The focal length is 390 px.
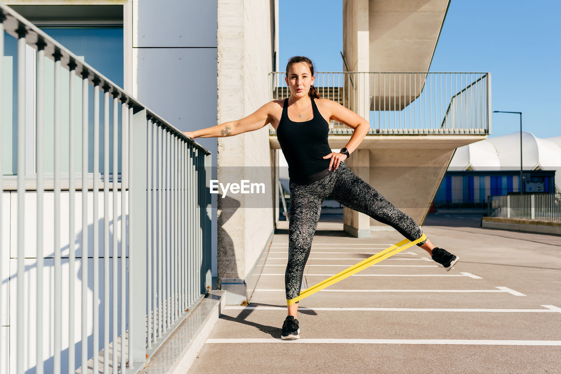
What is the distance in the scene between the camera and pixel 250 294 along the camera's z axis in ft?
14.8

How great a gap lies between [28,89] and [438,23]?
37.5ft

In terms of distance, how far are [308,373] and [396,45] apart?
12275 millimetres

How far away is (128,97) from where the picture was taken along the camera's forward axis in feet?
6.68

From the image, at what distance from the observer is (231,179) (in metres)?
4.04

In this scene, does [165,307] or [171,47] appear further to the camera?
[171,47]

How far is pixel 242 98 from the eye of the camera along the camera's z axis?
4141 millimetres

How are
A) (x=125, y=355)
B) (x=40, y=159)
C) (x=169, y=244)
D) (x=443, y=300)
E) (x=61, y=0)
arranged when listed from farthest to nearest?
(x=61, y=0) > (x=443, y=300) > (x=169, y=244) > (x=125, y=355) > (x=40, y=159)

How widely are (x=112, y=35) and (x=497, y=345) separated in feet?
20.0

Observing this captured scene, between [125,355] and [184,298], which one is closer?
[125,355]

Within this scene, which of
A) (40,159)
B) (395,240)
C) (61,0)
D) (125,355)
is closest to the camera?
(40,159)

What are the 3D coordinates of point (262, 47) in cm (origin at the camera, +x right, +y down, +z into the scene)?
(-36, -274, 771)

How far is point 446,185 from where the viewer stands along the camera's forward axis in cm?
3588

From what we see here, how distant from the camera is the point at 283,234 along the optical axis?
1370 cm

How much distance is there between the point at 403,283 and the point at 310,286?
4.26 feet

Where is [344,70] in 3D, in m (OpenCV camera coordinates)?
(2.28, -4.18, 14.05)

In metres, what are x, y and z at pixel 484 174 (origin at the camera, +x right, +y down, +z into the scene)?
(18.49, -1.13, 35.56)

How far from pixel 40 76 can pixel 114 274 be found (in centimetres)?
96

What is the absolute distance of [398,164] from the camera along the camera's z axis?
13016mm

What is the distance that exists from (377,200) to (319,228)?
538 inches

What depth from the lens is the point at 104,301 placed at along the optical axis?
1.86 metres

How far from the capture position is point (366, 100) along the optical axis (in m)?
10.9

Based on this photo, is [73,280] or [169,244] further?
[169,244]
